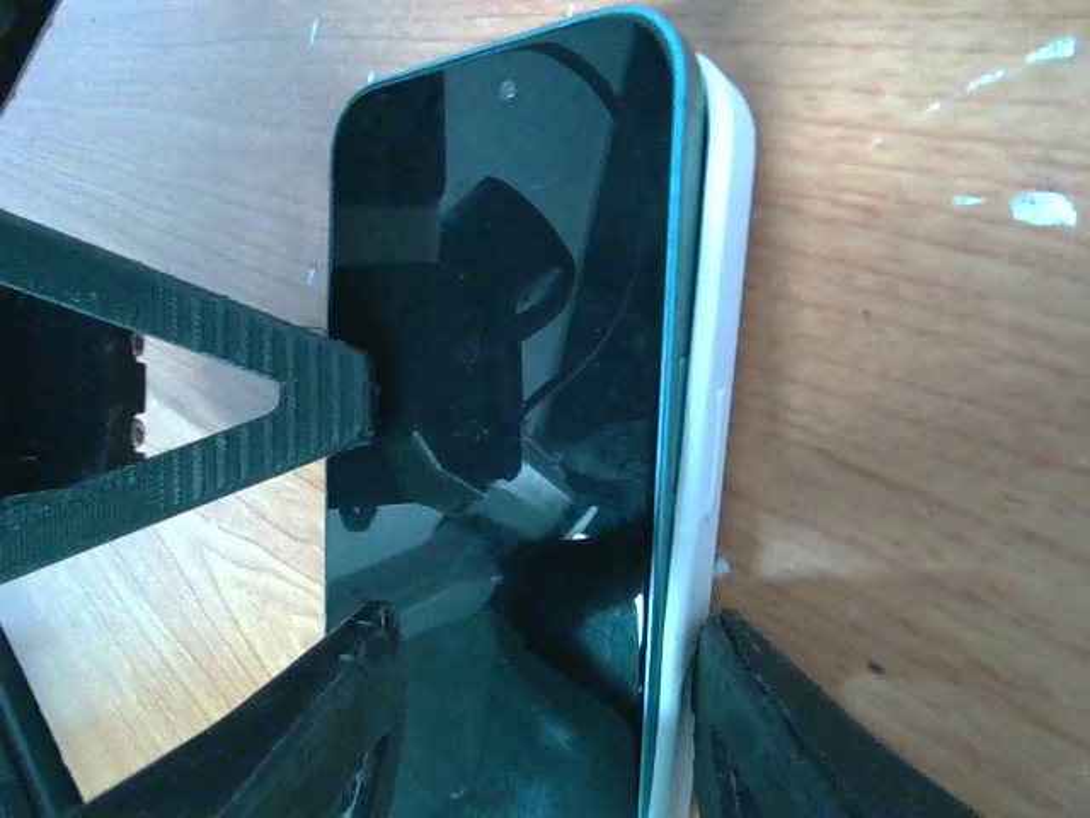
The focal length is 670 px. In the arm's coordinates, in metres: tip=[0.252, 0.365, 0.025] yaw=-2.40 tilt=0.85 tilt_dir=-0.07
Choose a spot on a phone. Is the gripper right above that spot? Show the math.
Phone: at (520, 186)
Spot straight below the gripper: (555, 632)
Gap right in the image ≈ -0.001 m
Gap up in the image ≈ 0.065 m
Image right, in the arm's axes = (cos(yaw), sin(yaw)) = (cos(-2.40), sin(-2.40)) = (-0.737, -0.675)
Image up, in the arm's axes = (-sin(yaw), cos(yaw)) = (0.675, -0.737)
Move = gap right × image right + gap up × image up = -0.001 × (-0.737, -0.675) + 0.065 × (0.675, -0.737) = (0.045, -0.047) m
New position = tip + move = (0.252, 0.365) + (0.045, -0.047) = (0.297, 0.318) m
Length of the move = √(0.045² + (-0.047)²) = 0.065 m
Lined up (within 0.02 m)? 0.065 ≥ 0.02, so no
